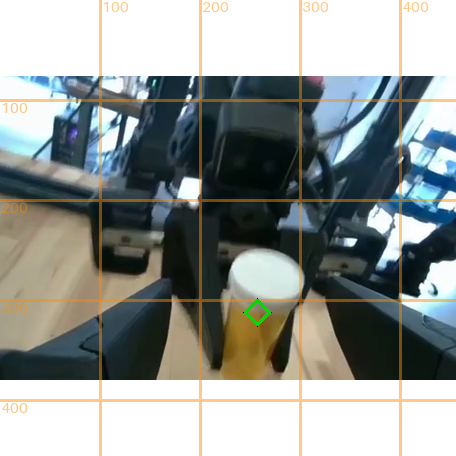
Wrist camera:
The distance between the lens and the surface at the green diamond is 101 mm.
